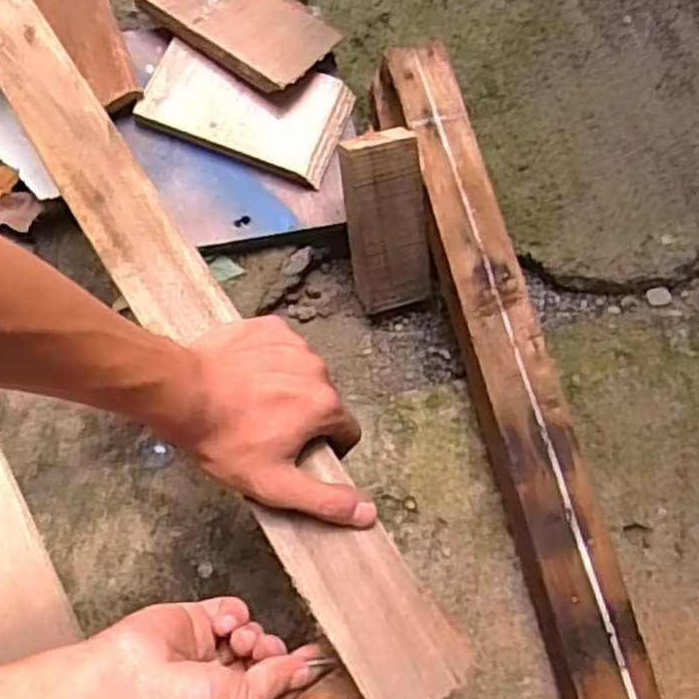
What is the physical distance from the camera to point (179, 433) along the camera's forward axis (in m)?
0.403

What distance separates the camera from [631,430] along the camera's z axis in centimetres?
66.6

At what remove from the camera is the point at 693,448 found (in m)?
0.664

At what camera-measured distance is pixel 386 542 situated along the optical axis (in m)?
0.434

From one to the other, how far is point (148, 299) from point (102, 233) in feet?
0.204

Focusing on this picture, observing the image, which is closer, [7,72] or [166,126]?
[7,72]

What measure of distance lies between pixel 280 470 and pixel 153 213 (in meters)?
0.202

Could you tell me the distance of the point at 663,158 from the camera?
778mm

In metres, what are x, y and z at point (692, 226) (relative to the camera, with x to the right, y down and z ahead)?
(0.330, -0.121, 0.750)

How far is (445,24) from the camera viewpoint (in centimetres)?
80.1

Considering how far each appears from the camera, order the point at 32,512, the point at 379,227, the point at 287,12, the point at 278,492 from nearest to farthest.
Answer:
the point at 278,492
the point at 32,512
the point at 379,227
the point at 287,12

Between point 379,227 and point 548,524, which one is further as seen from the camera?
point 379,227

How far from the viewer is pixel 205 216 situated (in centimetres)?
68.3

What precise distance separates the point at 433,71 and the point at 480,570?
1.440ft

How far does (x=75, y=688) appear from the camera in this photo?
0.346 m

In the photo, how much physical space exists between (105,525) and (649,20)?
0.766 metres

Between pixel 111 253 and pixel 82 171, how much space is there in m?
0.069

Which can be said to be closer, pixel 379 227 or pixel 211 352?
pixel 211 352

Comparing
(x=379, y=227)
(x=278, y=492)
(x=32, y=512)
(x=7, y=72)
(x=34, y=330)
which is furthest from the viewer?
(x=379, y=227)

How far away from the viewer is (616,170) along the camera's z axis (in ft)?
2.522

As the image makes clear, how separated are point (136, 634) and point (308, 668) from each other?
10.7 centimetres

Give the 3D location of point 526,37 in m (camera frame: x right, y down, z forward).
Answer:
(0.191, -0.339, 0.813)

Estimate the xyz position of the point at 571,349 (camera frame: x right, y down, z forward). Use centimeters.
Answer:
(19.9, -0.1, 69.9)
